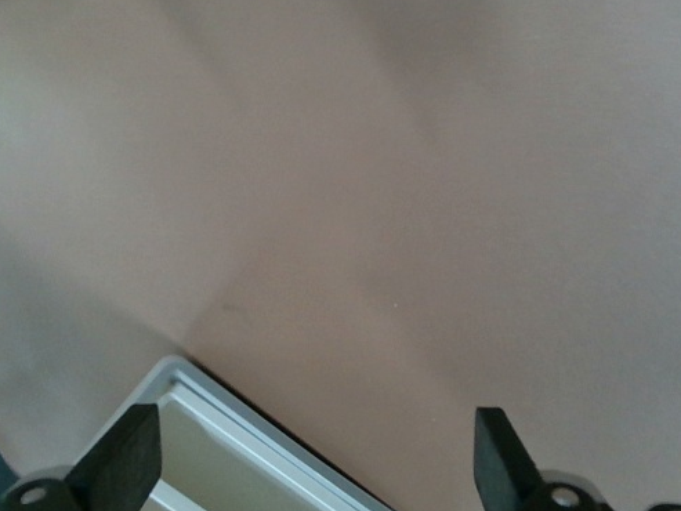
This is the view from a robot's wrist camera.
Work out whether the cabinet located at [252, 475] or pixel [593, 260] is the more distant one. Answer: The cabinet located at [252, 475]
